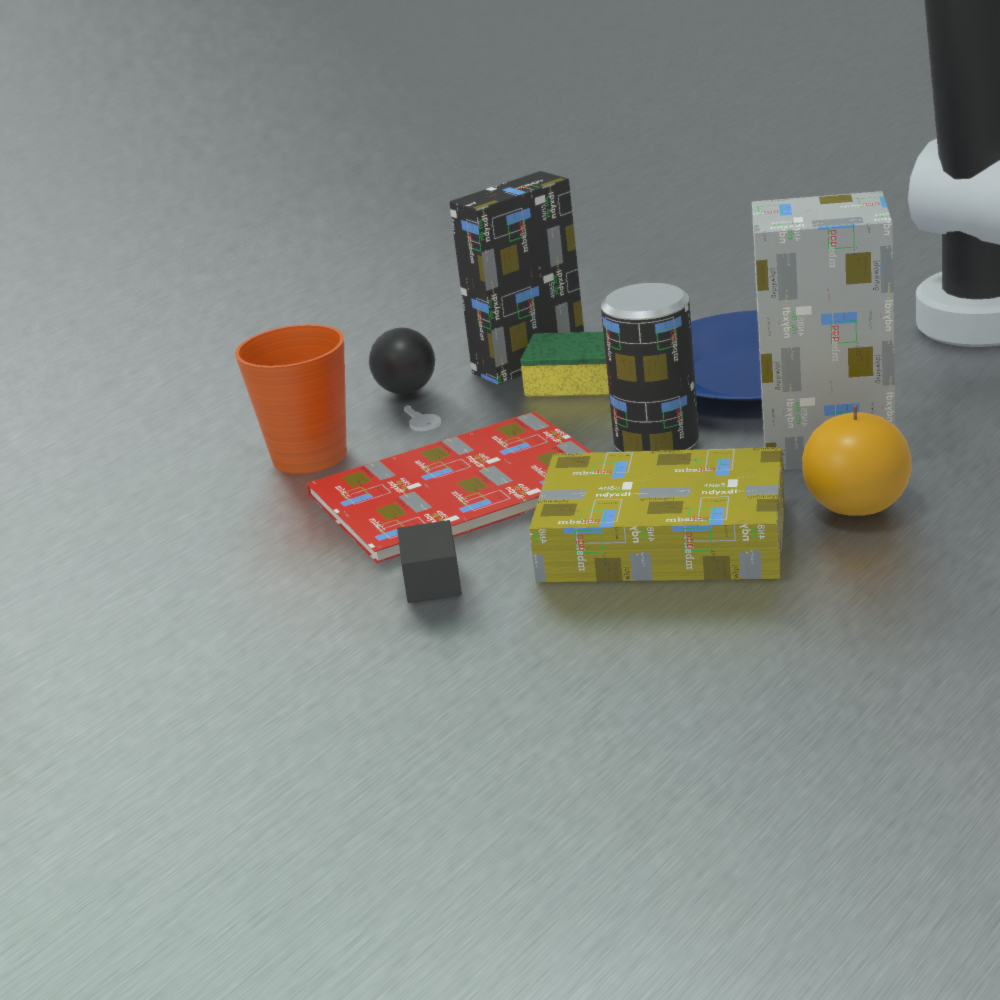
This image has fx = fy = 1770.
Question: Range to the spot at pixel 321,800? Answer in a sentence.
Answer: The camera is 1.01 metres from the spot at pixel 321,800.

Question: i need the depth for the box near 660,516
Tell me briefly.
Answer: 1.18 metres.

Question: What's the camera depth reading for the can near 650,368? Answer in a sentence.
Answer: That's 1.31 metres.

Question: How far away from the viewer does the spot at pixel 554,484 sit? Answer in a sentence.
Answer: Its depth is about 1.24 metres.

Question: Which of these is closer to the viewer: the book near 445,483 or the spot at pixel 778,670? Answer in a sentence.
Answer: It looks like the spot at pixel 778,670 is nearer.

Question: Find which of the spot at pixel 915,112 and the spot at pixel 199,806 lies farther from the camera. Tell me briefly.
Answer: The spot at pixel 915,112, by depth.

Question: What is the depth value of the spot at pixel 557,541? Tell me briefly.
Answer: 1.18 metres from the camera.

Question: Now find how far the can near 650,368 is from the book near 445,483. Tell me briefly.
Answer: approx 0.18 metres

